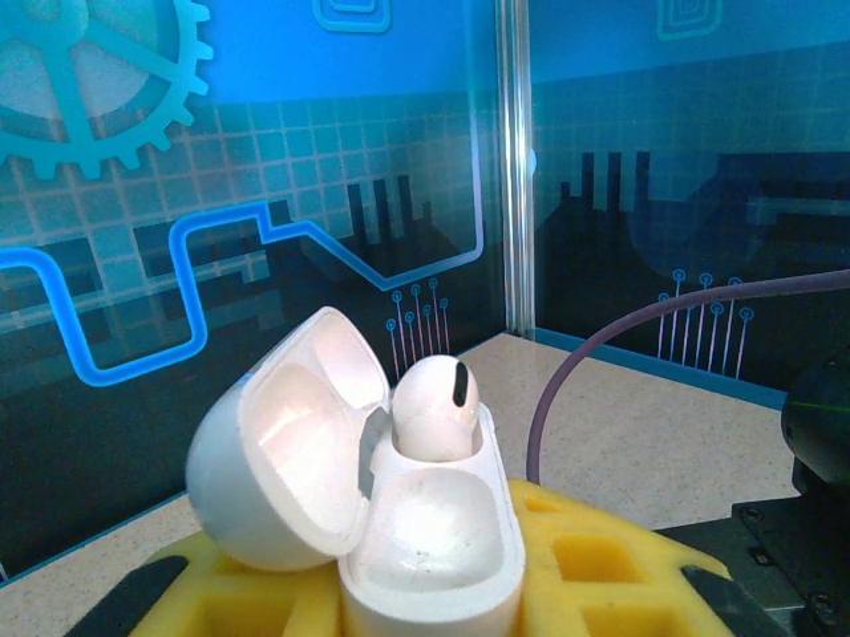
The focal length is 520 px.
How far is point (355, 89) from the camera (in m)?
0.66
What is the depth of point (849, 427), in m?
0.16
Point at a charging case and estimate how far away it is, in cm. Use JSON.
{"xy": [299, 481], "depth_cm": 5.4}
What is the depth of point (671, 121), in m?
0.67
